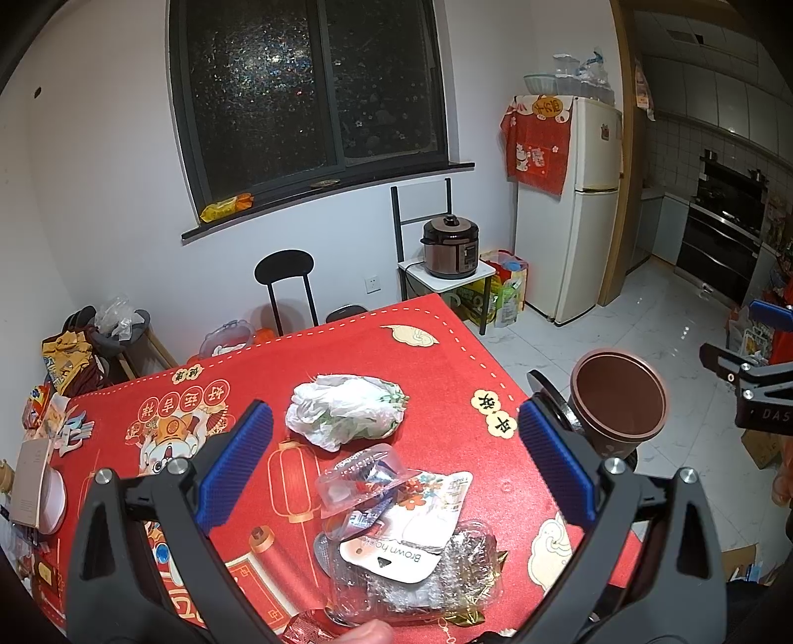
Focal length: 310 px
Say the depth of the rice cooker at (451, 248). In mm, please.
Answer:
around 1357 mm
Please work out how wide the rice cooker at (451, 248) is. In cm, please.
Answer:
around 26.2 cm
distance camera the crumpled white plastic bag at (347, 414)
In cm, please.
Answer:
around 40.6 cm
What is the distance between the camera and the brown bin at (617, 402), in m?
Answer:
around 0.622 m
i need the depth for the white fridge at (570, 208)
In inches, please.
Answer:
around 53.1 in
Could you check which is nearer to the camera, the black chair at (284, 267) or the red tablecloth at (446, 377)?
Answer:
the red tablecloth
